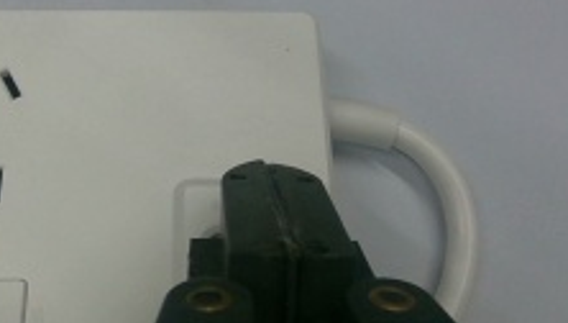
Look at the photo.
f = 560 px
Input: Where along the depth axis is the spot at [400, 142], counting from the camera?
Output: 0.142m.
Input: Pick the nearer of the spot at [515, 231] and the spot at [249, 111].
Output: The spot at [249, 111].
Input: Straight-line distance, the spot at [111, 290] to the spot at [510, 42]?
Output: 0.131m.
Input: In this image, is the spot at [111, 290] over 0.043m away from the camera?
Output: Yes.
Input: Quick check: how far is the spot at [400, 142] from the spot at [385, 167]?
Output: 0.009m.
